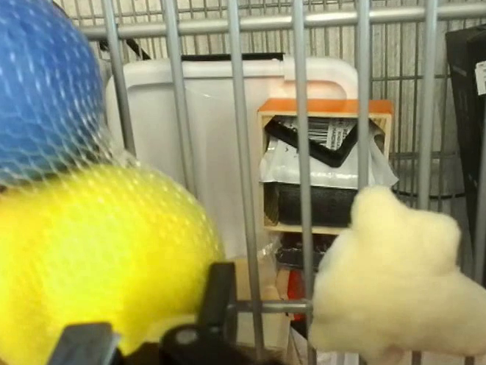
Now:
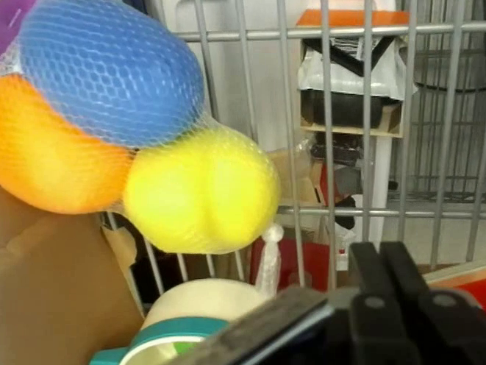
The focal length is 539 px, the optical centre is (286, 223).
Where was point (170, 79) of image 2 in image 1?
[27, 55]
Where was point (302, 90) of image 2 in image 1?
[265, 183]
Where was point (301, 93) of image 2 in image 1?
[264, 187]
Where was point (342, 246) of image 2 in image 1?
out of view
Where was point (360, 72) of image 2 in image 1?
[331, 162]
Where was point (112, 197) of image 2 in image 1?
out of view
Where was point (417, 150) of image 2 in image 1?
hidden
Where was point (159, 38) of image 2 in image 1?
out of view
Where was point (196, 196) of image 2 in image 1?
[73, 265]
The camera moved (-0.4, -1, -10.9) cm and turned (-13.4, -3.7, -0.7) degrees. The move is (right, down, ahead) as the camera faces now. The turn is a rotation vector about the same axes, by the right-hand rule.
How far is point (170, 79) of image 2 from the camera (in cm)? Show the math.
Match in image 1: (27, 55)
Lens distortion: small
With the camera's turn undone = (27, 55) rotated by (13.4, 3.7, 0.7) degrees = (46, -93)
Shift in y = -93 - 79 = -172 px
Pixels from centre = -93 - 223 = -316 px
Depth = (focal length · move down - pixels from centre · move ahead) / shift = (539 · (-1) - (-316) · (-10.9)) / (-172) = (-539 - 3444.4) / (-172) = -3983.4 / (-172) = 23.2 cm
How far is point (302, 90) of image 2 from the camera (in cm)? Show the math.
Match in image 1: (265, 183)
Lens distortion: small
With the camera's turn undone = (265, 183) rotated by (13.4, 3.7, 0.7) degrees = (301, 52)
Shift in y = 52 - 90 = -38 px
Pixels from centre = 52 - 223 = -171 px
Depth = (focal length · move down - pixels from centre · move ahead) / shift = (539 · (-1) - (-171) · (-10.9)) / (-38) = (-539 - 1863.9) / (-38) = -2402.9 / (-38) = 63.2 cm
